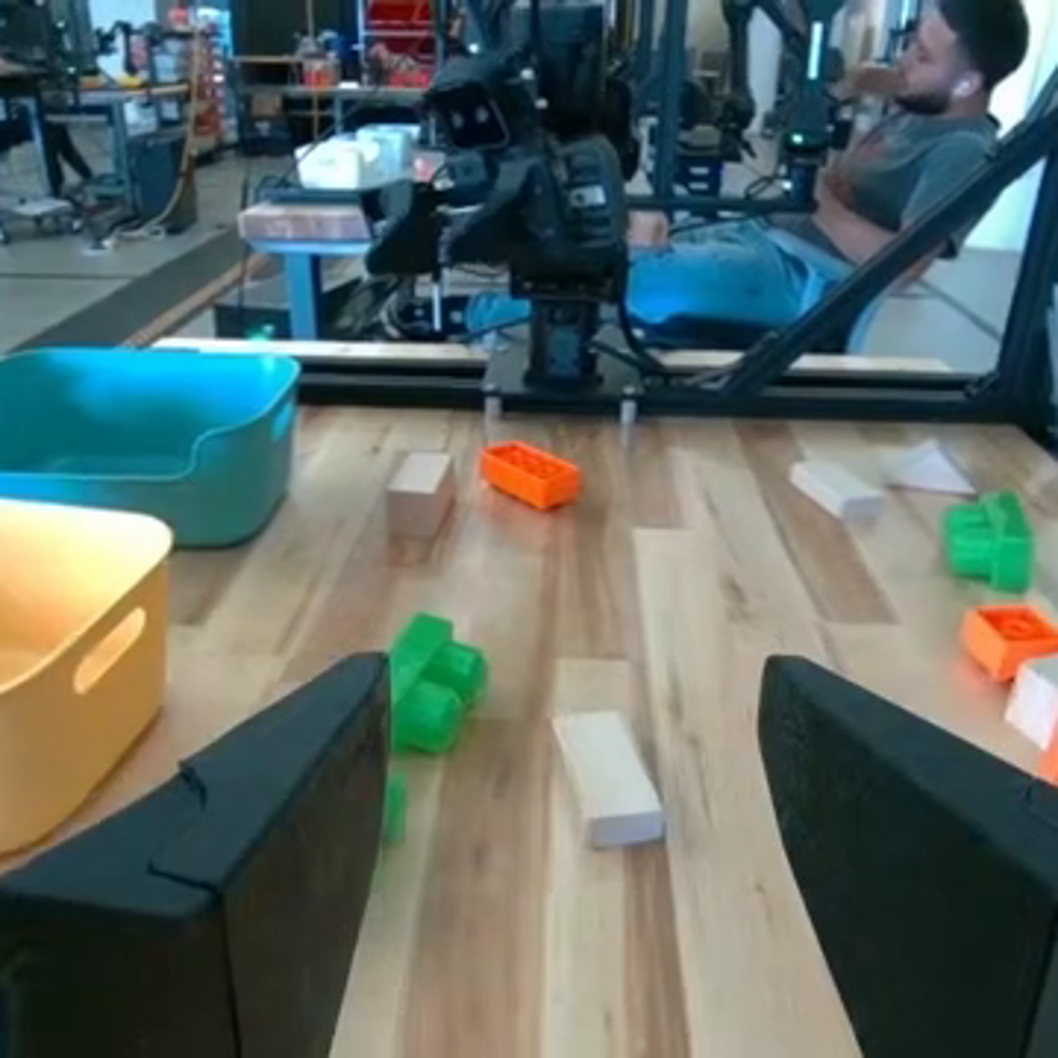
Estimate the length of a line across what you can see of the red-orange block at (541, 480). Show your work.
Real size ≈ 7.0 cm
Edges: (483, 454), (577, 496)
Apparent size = sqrt((577 - 483)^2 + (496 - 454)^2) = 103 px
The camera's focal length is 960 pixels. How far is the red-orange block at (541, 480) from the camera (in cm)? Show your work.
Distance = focal length * real size / apparent size = 960 * 7.0 / 103 = 65.2 cm
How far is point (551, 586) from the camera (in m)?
0.526
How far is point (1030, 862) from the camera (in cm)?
6.4
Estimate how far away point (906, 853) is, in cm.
7.8
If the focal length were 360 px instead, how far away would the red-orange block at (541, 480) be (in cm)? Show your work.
Distance = focal length * real size / apparent size = 360 * 7.0 / 103 = 24.5 cm
